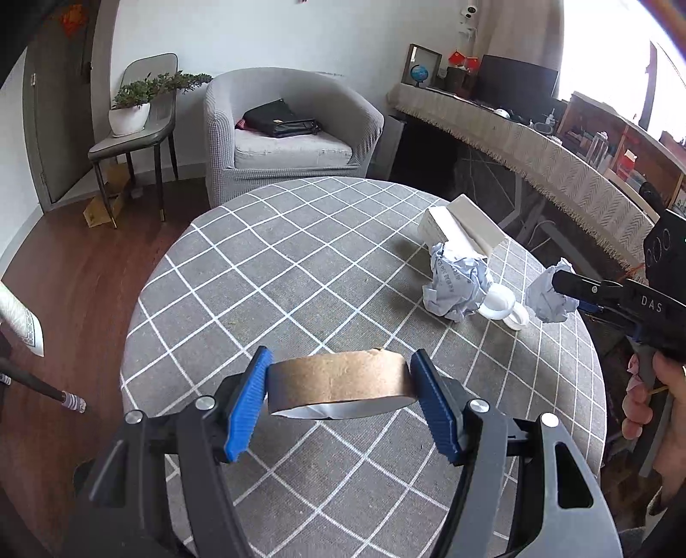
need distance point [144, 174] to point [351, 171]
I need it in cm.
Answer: about 124.6 cm
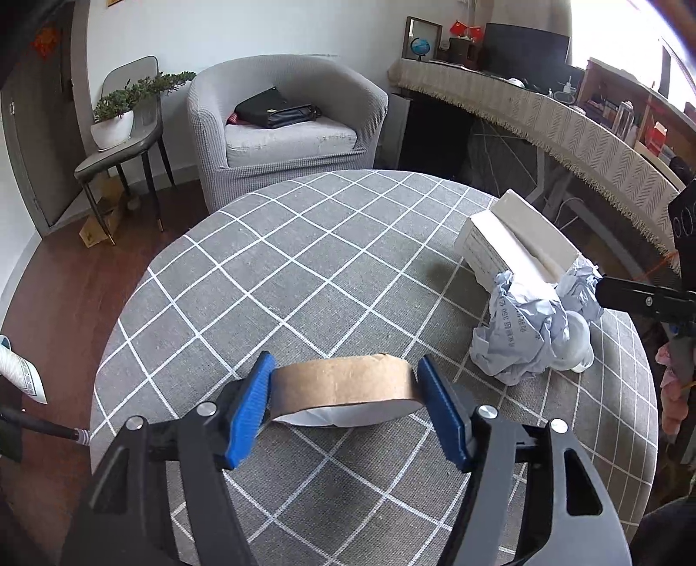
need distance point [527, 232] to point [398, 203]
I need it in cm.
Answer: about 12.5 cm
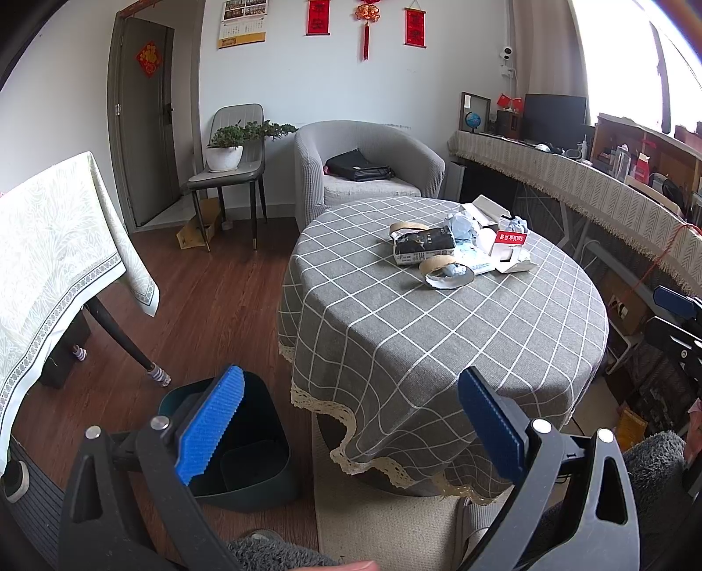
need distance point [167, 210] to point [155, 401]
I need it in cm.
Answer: about 206.8 cm
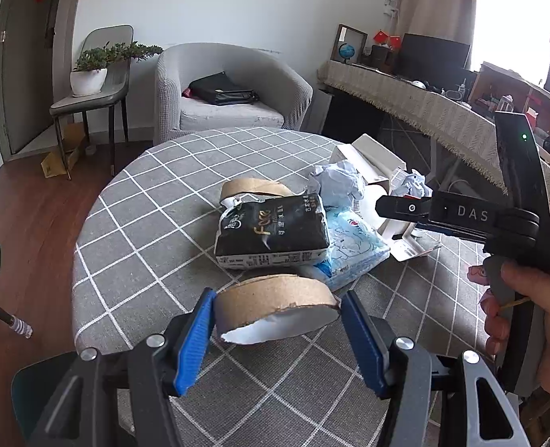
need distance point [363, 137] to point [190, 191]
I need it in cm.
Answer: about 22.1 cm
